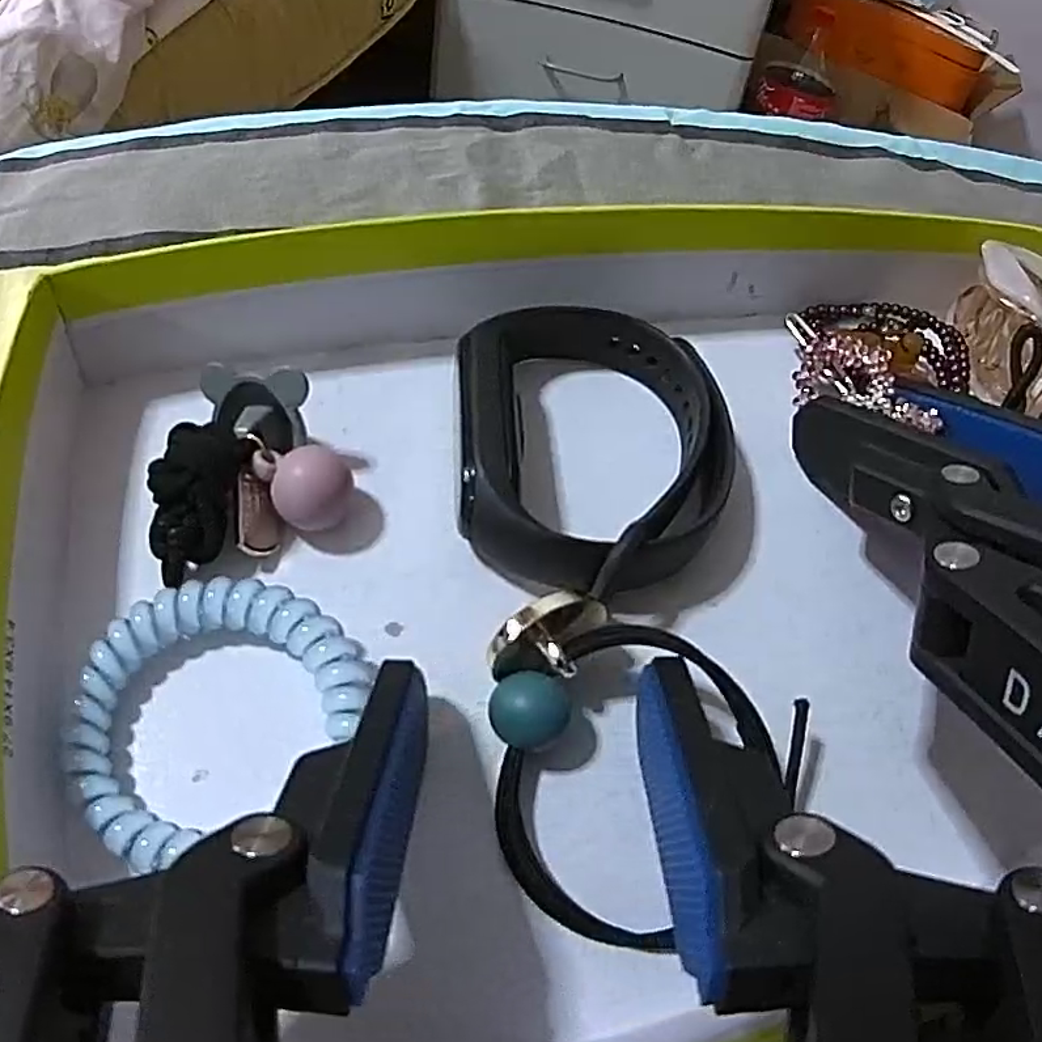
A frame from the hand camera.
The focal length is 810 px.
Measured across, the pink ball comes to 1.4 centimetres.
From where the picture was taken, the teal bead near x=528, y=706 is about 11.9 centimetres away.
